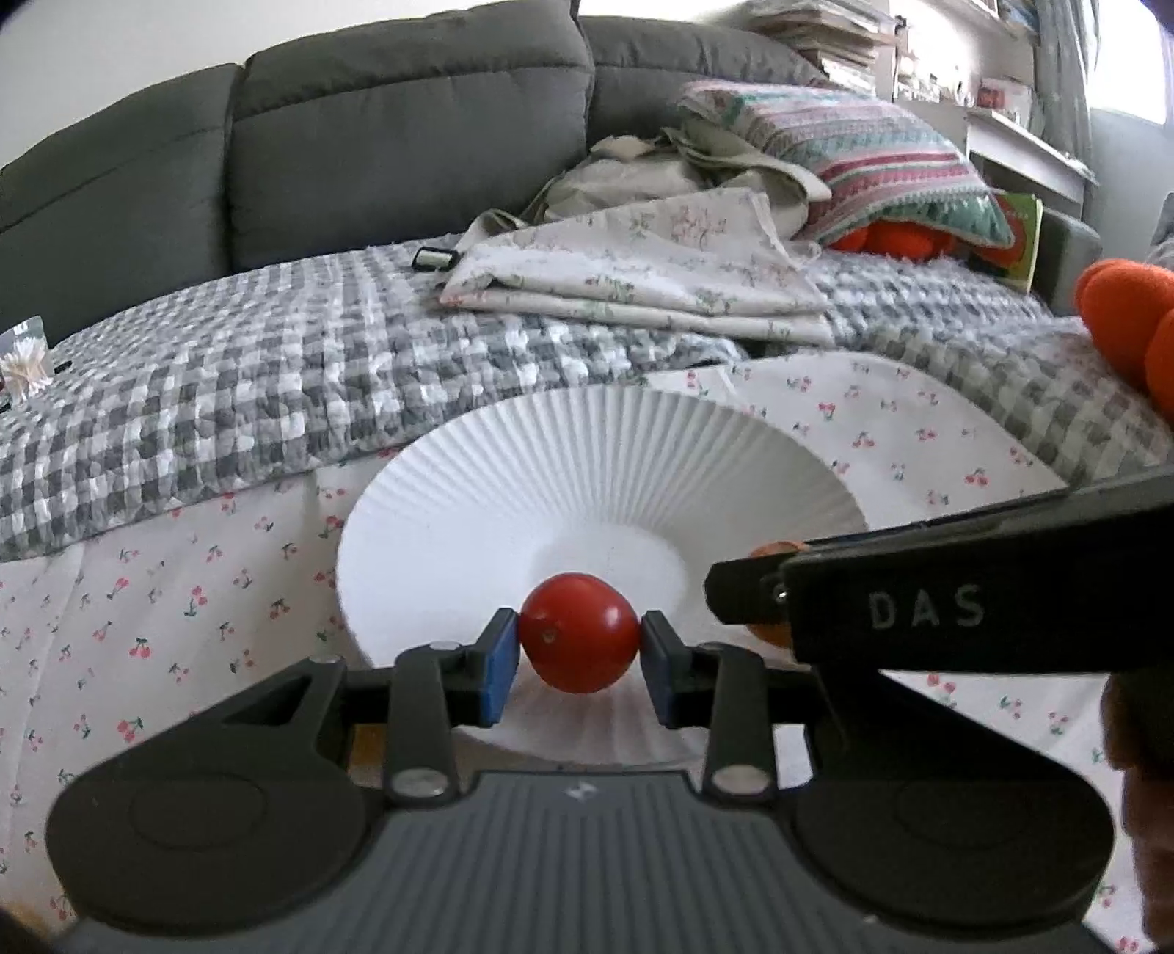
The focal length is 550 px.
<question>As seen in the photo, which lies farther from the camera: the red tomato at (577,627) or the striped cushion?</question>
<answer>striped cushion</answer>
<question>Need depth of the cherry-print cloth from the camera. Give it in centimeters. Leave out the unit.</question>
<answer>20.9</answer>
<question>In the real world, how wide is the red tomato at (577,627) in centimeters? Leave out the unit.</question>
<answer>3.3</answer>
